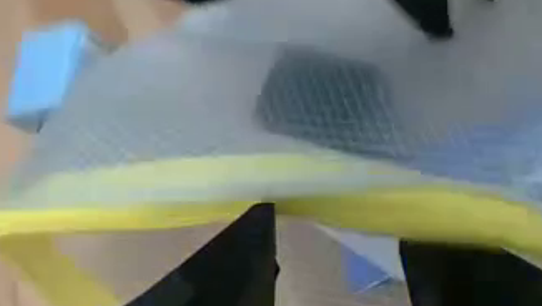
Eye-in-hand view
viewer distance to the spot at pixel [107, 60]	10 inches
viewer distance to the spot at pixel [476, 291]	3 inches
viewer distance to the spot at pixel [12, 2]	13 inches
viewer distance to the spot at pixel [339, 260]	8 inches
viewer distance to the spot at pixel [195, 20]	10 inches
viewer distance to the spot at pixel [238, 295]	3 inches
